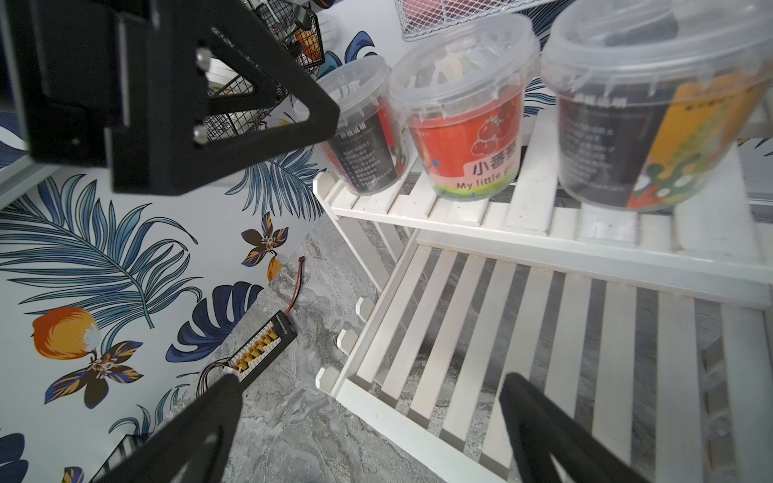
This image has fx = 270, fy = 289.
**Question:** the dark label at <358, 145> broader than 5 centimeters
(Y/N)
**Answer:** N

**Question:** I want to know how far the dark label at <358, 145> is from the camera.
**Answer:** About 17.1 centimeters from the camera.

